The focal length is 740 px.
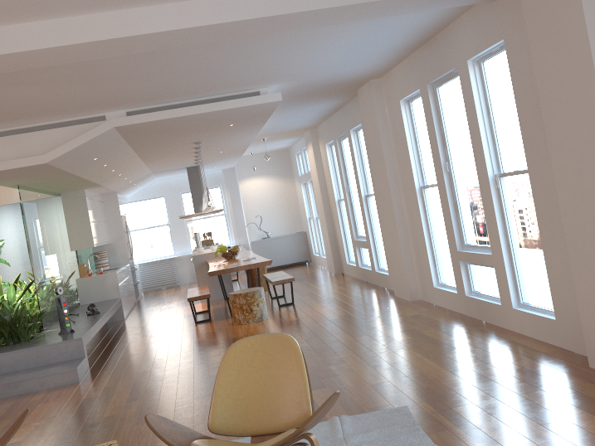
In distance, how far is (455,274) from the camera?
7.50m

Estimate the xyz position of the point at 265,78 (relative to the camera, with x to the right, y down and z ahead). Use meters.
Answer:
(-0.32, -1.47, 7.41)

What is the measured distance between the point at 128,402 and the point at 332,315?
324 centimetres

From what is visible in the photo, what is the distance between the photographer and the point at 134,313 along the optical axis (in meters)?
13.0

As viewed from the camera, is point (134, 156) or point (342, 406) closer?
point (342, 406)

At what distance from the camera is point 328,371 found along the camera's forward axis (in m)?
6.06

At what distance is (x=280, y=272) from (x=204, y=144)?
231 cm

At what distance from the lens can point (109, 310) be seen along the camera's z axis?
10.6 metres

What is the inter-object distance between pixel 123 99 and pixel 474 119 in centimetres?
337

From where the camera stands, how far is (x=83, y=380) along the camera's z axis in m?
7.58

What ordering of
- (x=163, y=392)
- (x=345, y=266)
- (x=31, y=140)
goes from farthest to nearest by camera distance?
(x=345, y=266) > (x=31, y=140) > (x=163, y=392)

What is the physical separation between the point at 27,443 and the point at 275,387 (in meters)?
2.67

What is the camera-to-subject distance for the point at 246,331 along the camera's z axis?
887 centimetres

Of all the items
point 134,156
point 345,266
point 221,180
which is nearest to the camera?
point 134,156

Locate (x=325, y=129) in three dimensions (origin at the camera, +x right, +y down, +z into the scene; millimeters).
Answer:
(486, -1610, 12623)

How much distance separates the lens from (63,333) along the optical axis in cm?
871

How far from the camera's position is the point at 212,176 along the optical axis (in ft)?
57.9

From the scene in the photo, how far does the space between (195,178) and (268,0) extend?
34.2ft

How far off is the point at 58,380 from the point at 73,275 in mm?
4936

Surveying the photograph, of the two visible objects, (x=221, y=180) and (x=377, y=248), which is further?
(x=221, y=180)

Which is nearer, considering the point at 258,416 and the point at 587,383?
the point at 258,416

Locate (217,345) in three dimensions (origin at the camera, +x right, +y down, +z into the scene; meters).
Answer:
(-0.89, 1.36, 8.26)

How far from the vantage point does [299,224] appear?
17.4 metres
